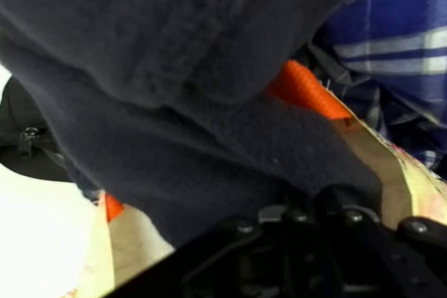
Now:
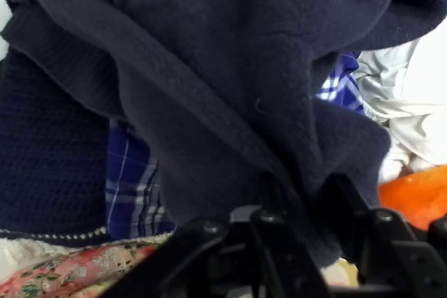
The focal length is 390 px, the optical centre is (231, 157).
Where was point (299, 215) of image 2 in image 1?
moved
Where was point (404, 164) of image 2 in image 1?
out of view
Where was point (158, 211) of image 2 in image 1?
hidden
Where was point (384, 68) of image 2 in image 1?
out of view
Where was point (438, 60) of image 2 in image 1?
out of view
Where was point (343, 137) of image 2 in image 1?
moved
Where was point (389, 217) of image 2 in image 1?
on the gripper
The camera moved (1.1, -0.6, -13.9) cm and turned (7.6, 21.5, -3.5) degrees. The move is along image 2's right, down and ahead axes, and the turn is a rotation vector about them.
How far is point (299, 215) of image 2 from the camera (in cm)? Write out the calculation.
In image 1: it moved, so can't triangulate
Depth ≈ 16.0 cm
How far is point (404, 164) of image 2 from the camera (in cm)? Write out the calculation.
In image 1: out of view, so can't triangulate
Depth ≈ 53.1 cm
